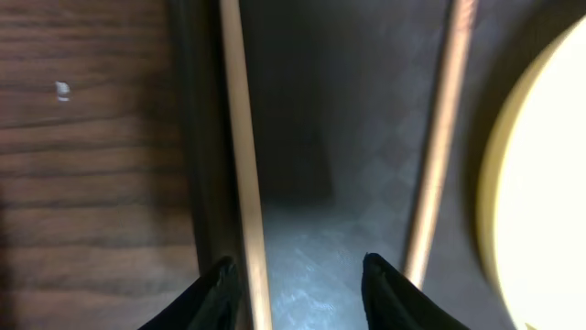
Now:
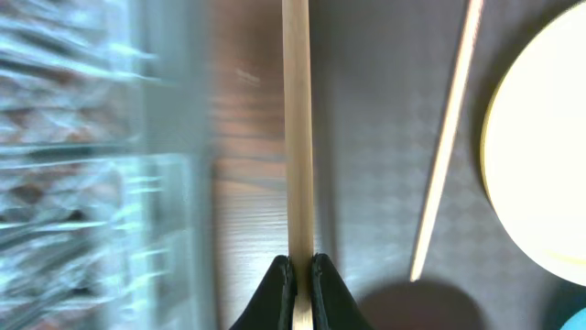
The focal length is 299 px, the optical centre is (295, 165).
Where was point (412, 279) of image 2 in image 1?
out of view
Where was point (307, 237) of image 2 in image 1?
moved
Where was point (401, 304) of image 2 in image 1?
out of view
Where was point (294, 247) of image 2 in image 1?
moved
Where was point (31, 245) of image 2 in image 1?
out of view
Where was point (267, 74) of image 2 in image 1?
[107, 85]
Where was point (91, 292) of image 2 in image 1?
out of view
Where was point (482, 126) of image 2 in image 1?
[479, 170]
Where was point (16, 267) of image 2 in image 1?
out of view
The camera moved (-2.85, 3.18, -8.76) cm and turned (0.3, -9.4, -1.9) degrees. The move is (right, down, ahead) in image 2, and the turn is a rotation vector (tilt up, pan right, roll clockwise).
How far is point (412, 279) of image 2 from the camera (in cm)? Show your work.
In image 1: out of view, so can't triangulate
Depth ≈ 21.3 cm
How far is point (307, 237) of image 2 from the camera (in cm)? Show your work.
In image 1: it moved, so can't triangulate
Depth ≈ 8.9 cm
